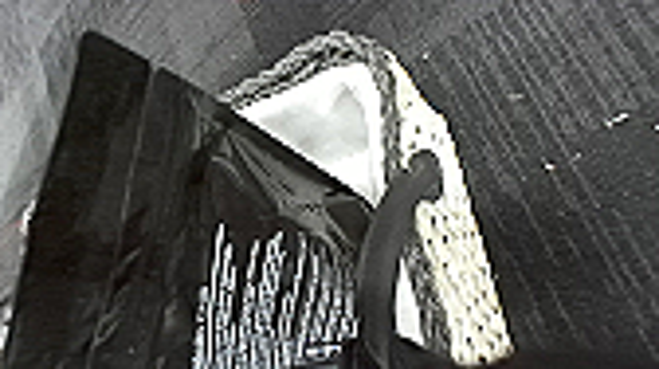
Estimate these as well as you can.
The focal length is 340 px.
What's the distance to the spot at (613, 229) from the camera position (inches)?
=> 11.6
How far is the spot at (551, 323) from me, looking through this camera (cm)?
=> 32.0
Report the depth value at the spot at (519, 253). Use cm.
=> 33.3
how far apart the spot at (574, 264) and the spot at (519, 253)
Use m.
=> 0.044
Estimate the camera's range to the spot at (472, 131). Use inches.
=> 14.0
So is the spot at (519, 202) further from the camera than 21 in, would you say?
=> no
